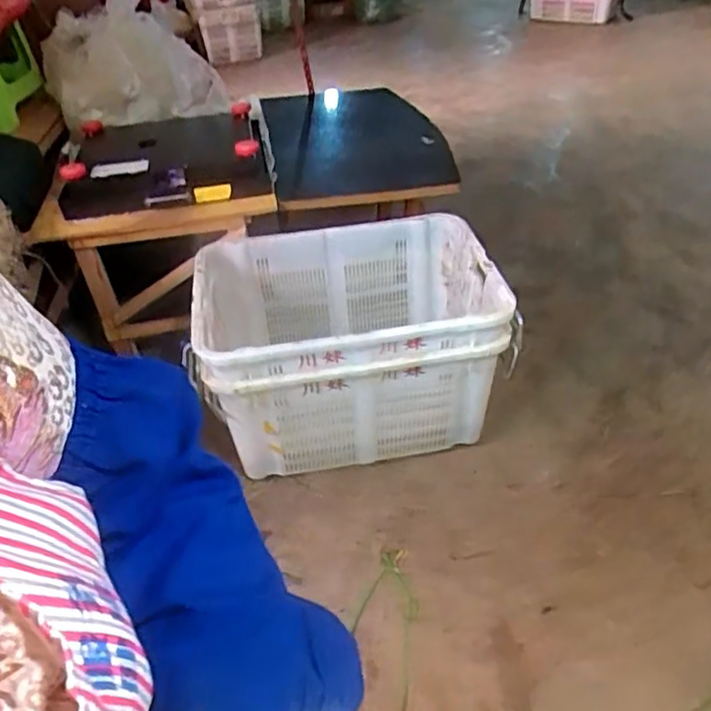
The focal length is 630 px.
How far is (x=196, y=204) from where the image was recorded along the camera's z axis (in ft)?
5.064

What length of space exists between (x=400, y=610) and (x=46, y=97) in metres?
1.796

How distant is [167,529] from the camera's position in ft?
0.963

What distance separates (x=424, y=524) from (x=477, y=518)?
0.418 feet

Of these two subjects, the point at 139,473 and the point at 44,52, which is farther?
the point at 44,52

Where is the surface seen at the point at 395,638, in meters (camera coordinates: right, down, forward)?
(0.081, 0.566, 1.269)

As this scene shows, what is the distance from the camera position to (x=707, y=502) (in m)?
1.443

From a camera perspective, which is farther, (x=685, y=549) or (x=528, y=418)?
(x=528, y=418)

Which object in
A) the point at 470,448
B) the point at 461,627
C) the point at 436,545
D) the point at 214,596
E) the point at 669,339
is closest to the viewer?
the point at 214,596

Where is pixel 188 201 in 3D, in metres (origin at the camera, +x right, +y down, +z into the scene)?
(-0.411, -0.380, 1.541)

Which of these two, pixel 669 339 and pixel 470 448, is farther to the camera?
pixel 669 339

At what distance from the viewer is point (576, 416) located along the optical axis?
1661 millimetres

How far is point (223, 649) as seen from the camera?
26.6cm

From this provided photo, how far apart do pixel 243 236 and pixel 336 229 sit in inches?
9.23

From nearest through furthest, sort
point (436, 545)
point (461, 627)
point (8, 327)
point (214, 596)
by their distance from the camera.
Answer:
point (8, 327), point (214, 596), point (461, 627), point (436, 545)

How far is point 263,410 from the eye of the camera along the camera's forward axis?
138.3 cm

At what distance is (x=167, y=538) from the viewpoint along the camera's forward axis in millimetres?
292

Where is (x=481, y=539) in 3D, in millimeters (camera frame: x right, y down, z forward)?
(285, 418, 1437)

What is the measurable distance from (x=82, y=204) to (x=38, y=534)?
151.1cm

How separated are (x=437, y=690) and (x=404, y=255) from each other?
3.295 ft

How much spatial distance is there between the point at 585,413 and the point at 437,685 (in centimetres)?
80.5

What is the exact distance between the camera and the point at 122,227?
4.911ft

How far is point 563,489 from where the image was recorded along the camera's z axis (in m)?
1.535
